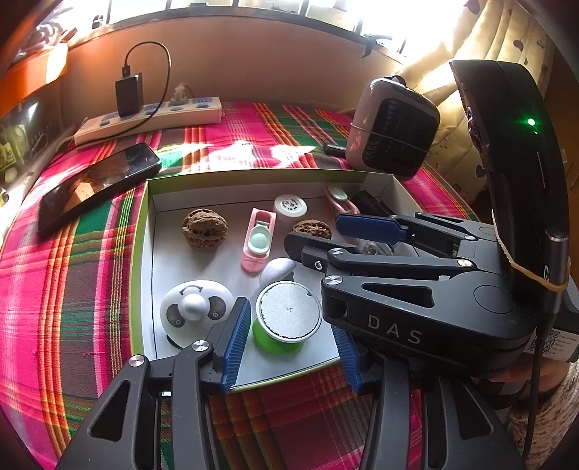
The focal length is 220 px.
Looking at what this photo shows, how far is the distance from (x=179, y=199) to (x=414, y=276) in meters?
0.171

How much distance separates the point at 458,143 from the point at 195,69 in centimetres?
75.5

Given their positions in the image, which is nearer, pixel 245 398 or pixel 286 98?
pixel 245 398

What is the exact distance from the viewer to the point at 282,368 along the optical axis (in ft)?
0.384

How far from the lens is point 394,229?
5.64 inches

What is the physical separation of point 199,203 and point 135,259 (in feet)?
0.276

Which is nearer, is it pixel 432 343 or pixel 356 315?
pixel 432 343

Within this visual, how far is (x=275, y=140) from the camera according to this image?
0.285m

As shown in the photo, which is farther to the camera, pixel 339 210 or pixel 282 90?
pixel 282 90

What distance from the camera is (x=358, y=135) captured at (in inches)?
9.33

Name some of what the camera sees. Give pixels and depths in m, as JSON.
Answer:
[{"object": "panda-faced disc", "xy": [197, 307], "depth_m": 0.106}, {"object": "foil lid", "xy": [288, 315], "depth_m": 0.105}]

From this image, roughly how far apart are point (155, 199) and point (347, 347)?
0.553 ft

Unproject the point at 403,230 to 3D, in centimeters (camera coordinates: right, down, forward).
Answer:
(7.8, -1.0, 13.8)

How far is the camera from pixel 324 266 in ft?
0.374

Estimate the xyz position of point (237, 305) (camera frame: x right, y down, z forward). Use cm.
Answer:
(-2.6, 3.0, 10.6)

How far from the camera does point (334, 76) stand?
1.306 feet

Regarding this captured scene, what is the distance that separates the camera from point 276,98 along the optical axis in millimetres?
417

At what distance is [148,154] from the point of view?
0.197m
